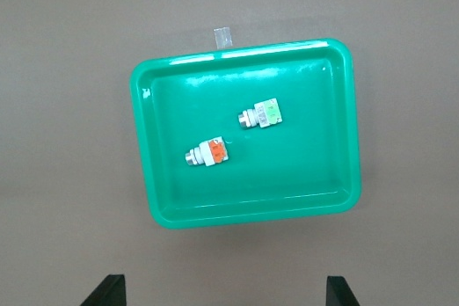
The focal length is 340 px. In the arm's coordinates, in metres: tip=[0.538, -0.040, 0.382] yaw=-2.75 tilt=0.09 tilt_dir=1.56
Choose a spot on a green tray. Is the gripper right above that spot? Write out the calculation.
Green tray: at (294, 168)
Spot straight below the gripper: (251, 151)
Offset right in the picture ~ 0.067 m
Offset up in the picture ~ -0.028 m
Picture right, in the arm's axes = (cos(yaw), sin(yaw)) = (cos(-2.75), sin(-2.75)) = (-0.924, -0.382)
Picture up, in the arm's axes = (-sin(yaw), cos(yaw)) = (0.382, -0.924)
Move = offset right * picture right + offset up * picture up = 0.067 * (-0.924, -0.382) + (-0.028) * (0.382, -0.924) = (-0.073, 0.000) m
Target = tip + move = (0.538, -0.040) + (-0.073, 0.000) = (0.465, -0.040) m
Distance to move = sqrt((-0.073)**2 + 0.000**2) = 0.073 m
Lined up (within 0.02 m)? 0.073 >= 0.02, so no
